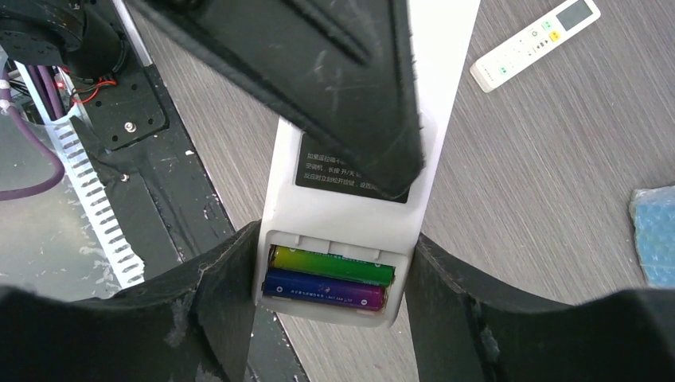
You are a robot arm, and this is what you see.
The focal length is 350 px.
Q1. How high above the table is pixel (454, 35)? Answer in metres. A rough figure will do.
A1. 0.27

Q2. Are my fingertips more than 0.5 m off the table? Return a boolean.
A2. False

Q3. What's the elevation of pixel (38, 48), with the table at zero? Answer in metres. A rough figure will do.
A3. 0.10

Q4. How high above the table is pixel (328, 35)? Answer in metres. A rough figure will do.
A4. 0.28

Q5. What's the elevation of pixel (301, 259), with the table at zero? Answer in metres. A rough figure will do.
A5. 0.25

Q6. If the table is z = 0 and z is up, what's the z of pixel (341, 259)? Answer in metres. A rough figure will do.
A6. 0.25

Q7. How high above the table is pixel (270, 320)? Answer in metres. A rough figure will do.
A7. 0.00

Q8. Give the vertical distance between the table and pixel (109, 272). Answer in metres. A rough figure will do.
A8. 0.00

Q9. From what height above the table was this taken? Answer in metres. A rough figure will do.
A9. 0.37

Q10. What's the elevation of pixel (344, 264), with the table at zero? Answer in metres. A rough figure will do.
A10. 0.25

